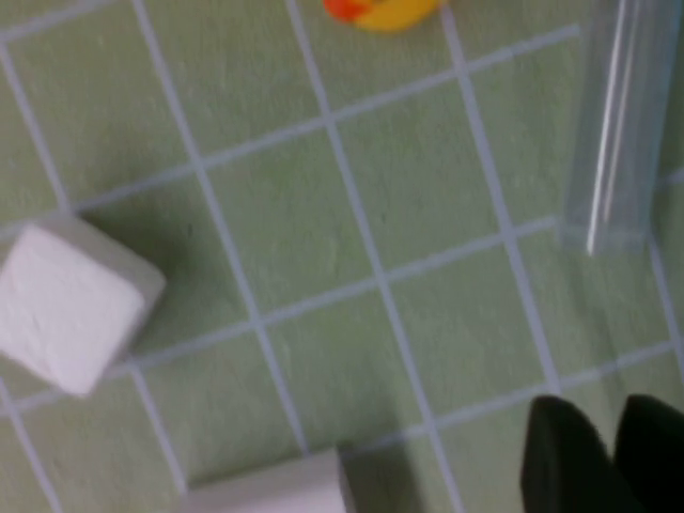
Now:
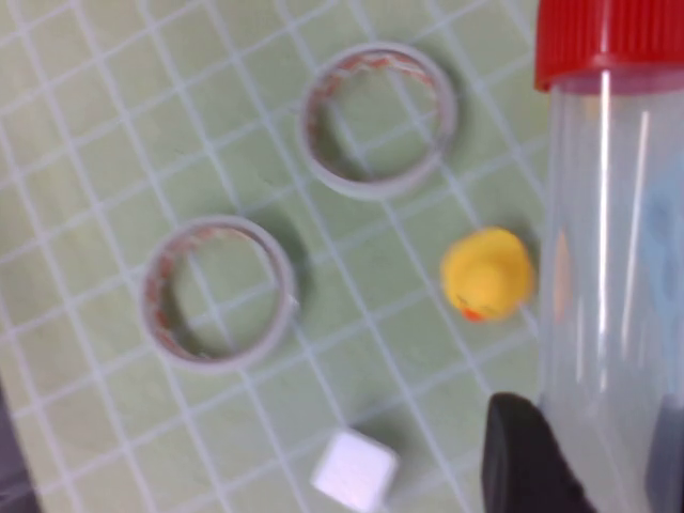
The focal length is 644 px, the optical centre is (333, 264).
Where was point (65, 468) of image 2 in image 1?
out of view
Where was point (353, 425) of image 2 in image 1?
[82, 214]
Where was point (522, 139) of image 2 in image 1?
out of view
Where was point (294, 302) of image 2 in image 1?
out of view
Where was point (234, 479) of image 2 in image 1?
out of view
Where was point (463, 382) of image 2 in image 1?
[310, 157]
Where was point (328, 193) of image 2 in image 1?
out of view
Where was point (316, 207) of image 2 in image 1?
out of view
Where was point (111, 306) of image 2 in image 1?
out of view
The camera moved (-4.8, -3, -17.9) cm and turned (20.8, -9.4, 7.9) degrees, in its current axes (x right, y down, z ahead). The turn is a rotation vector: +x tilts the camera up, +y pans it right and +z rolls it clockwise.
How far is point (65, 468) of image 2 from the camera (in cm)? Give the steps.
Match in image 1: out of view, so can't triangulate
Estimated depth ≈ 37.8 cm
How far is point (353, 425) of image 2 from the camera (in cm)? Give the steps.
Match in image 1: (82, 214)
Lens distortion: small
With the camera's turn undone = (82, 214) rotated by (-20.8, 9.4, -7.9) degrees = (201, 478)
Disparity in x = 201 - 353 = -152 px
Pixels from centre = 201 - 333 = -132 px
Depth = (focal length * move right - pixels from centre * move ahead) / disparity = (644 * (-4.8) - (-132) * (-17.9)) / (-152) = (-3091.2 - 2362.8) / (-152) = -5454 / (-152) = 35.9 cm
